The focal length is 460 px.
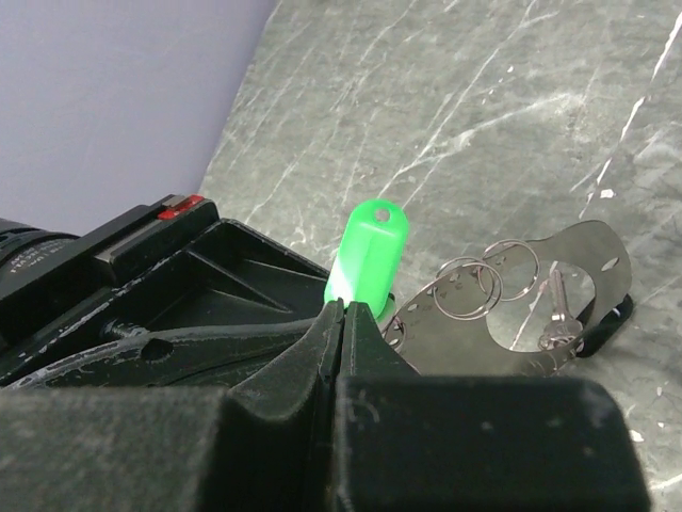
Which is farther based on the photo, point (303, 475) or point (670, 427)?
point (670, 427)

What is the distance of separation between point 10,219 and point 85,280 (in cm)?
50.1

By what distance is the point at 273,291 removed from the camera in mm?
178

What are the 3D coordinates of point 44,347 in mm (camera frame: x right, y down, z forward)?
(-87, 27, 140)

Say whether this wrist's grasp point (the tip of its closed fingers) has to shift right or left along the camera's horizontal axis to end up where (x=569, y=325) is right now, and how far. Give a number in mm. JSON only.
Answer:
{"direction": "right", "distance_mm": 136}

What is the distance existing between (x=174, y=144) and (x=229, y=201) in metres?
0.124

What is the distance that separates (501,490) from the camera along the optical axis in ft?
0.093

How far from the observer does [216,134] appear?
0.667 m

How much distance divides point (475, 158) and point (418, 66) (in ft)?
0.391

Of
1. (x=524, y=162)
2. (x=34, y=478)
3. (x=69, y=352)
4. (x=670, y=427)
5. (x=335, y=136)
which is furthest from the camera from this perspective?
(x=335, y=136)

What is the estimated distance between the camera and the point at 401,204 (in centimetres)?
39.5

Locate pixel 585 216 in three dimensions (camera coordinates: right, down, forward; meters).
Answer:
(0.156, -0.025, 0.285)

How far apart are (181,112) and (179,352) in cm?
55.3

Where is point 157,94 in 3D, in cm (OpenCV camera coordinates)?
(-23.5, -20.7, 60.4)

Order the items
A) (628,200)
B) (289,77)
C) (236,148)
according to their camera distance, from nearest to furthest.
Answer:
(628,200) < (289,77) < (236,148)

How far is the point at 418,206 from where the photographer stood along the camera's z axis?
0.382 m

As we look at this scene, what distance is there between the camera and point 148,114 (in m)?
0.607

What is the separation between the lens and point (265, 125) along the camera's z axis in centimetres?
57.4

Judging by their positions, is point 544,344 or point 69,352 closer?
point 69,352

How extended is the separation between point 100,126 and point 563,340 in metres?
0.568

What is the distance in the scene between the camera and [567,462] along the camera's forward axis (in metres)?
0.029

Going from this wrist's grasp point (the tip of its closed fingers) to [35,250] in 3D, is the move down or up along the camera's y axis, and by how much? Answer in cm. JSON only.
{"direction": "up", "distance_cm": 2.0}

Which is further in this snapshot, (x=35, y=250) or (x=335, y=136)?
(x=335, y=136)

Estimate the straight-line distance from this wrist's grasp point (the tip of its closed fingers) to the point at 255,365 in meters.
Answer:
0.039

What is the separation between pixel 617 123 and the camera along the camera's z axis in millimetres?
282

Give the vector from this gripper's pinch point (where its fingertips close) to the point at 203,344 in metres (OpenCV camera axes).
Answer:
(-0.047, 0.010, 0.001)

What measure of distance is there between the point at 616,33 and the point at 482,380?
348mm
